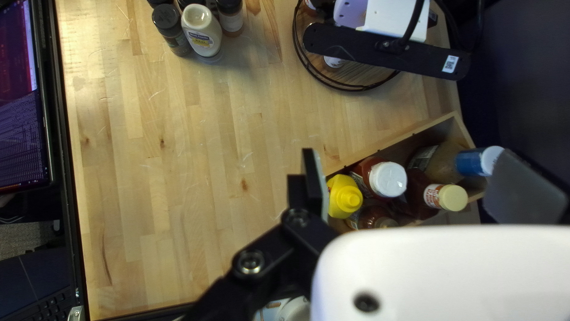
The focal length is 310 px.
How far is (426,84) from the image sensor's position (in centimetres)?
63.9

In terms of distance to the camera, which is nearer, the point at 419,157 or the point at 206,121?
the point at 419,157

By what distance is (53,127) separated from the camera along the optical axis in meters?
0.564

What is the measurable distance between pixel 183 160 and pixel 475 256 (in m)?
0.558

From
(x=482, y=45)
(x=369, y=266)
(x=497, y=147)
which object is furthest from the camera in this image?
(x=482, y=45)

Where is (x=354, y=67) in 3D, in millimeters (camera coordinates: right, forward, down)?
(147, 600, -169)

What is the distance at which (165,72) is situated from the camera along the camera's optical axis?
595 millimetres

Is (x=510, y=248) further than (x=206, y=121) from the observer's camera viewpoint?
No

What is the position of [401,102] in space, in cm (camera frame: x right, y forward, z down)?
(25.0, 63.2, -10.7)

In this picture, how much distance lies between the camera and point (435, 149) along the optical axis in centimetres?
53.0

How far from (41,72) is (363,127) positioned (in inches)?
23.95

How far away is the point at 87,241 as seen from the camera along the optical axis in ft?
1.854

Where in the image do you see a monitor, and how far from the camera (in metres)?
(20, 119), 0.581 metres

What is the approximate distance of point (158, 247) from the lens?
0.575 m

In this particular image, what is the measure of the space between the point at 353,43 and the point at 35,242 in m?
1.696

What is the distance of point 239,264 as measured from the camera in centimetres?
10.3

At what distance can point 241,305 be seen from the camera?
0.296 ft

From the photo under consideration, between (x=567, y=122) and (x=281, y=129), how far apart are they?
0.550m
